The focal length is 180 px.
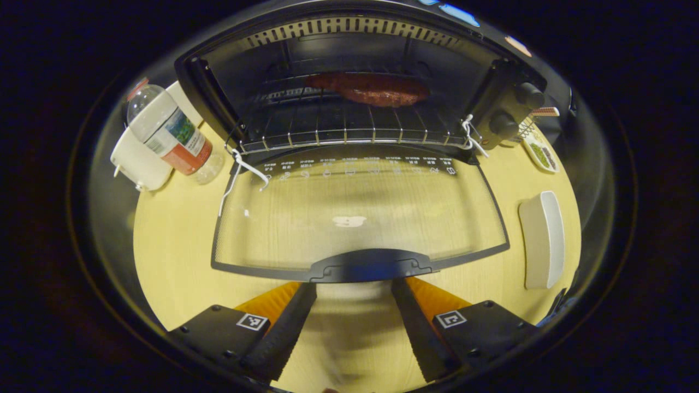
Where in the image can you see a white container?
[138, 160]

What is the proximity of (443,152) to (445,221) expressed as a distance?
0.093 m

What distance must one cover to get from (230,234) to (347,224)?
13.9cm

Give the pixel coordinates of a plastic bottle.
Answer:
(171,134)

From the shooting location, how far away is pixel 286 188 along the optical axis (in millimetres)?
189

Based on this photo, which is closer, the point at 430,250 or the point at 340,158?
the point at 430,250

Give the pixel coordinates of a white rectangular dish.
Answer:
(541, 238)

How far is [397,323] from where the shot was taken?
5.22 inches

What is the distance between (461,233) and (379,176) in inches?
4.74

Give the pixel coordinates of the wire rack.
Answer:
(344, 127)

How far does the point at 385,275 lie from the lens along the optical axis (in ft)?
0.383

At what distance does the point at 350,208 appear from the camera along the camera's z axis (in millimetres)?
178

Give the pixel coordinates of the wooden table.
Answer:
(164, 246)

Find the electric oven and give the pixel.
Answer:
(350, 70)

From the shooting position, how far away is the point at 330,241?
0.539 ft

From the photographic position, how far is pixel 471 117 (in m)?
0.134

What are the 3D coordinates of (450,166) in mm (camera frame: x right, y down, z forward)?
(131, -51, 197)

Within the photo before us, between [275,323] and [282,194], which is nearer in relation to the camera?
[275,323]

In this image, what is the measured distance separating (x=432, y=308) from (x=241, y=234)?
0.646 ft

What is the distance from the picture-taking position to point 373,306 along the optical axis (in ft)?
0.470

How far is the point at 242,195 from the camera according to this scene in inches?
7.34

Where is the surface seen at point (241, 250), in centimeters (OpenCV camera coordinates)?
(-12.0, 6.3, 16.0)

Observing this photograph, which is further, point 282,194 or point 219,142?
point 219,142
